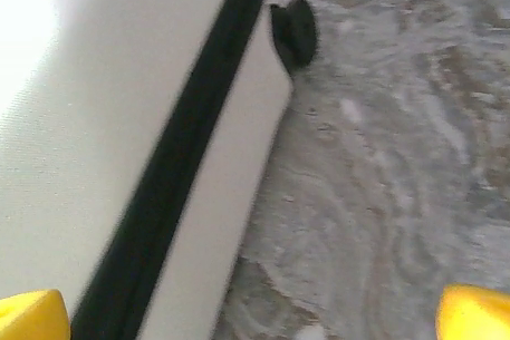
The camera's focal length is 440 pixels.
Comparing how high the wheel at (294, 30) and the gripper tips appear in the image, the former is higher.
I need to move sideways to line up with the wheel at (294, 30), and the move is 4.0 centimeters to the right.
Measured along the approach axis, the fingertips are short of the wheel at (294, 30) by 31.5 centimeters.
